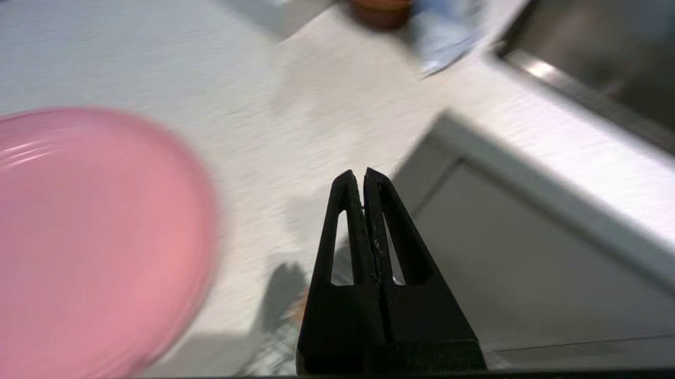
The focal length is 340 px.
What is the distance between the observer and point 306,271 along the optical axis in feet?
0.77

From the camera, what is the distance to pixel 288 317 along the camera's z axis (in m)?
0.23

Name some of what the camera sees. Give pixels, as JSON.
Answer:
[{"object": "pink plate", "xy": [95, 237]}]

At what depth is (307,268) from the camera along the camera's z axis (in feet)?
0.78
